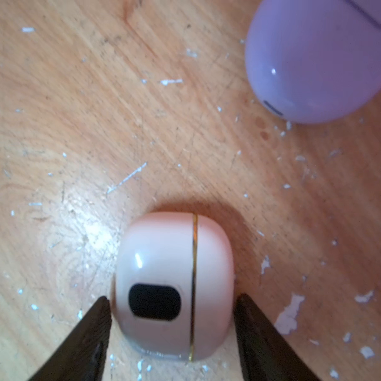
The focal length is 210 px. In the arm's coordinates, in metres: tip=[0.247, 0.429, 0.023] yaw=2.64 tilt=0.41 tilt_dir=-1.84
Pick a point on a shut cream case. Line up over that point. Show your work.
Shut cream case: at (165, 251)
Spot straight below the gripper: (170, 306)
Offset right in the picture ~ 0.000 m
Offset up in the picture ~ 0.030 m
Picture right, in the arm's axes = (cos(yaw), sin(yaw)) = (cos(2.64), sin(2.64)) = (-0.877, 0.481)
Picture up, in the arm's axes = (-sin(yaw), cos(yaw)) = (-0.481, -0.877)
Move = offset right * picture right + offset up * picture up = 0.000 * (-0.877, 0.481) + 0.030 * (-0.481, -0.877) = (-0.014, -0.026) m
Target = tip + move = (0.247, 0.429) + (-0.014, -0.026) = (0.233, 0.403) m
Distance to move = sqrt((-0.014)**2 + (-0.026)**2) = 0.030 m
Already lined up (within 0.02 m)? 0.030 >= 0.02, so no
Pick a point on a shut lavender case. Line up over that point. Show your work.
Shut lavender case: at (327, 60)
Spot straight below the gripper: (170, 306)
Offset right in the picture ~ 0.053 m
Offset up in the picture ~ 0.089 m
Picture right, in the arm's axes = (cos(yaw), sin(yaw)) = (cos(2.64), sin(2.64)) = (-0.877, 0.481)
Picture up, in the arm's axes = (-sin(yaw), cos(yaw)) = (-0.481, -0.877)
Move = offset right * picture right + offset up * picture up = 0.053 * (-0.877, 0.481) + 0.089 * (-0.481, -0.877) = (-0.089, -0.053) m
Target = tip + move = (0.247, 0.429) + (-0.089, -0.053) = (0.158, 0.376) m
Distance to move = sqrt((-0.089)**2 + (-0.053)**2) = 0.104 m
Already lined up (within 0.02 m)? 0.104 >= 0.02, so no
